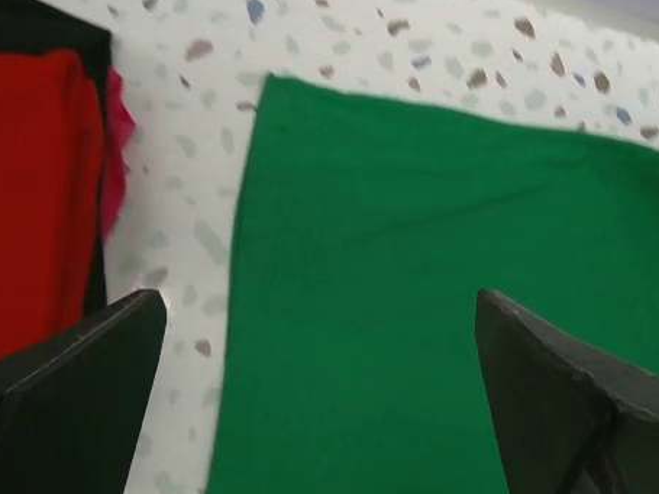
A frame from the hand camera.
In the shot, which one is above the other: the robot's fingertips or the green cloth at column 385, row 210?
the green cloth at column 385, row 210
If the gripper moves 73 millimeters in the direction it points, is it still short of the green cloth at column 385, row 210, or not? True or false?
true
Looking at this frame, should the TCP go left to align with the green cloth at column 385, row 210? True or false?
false
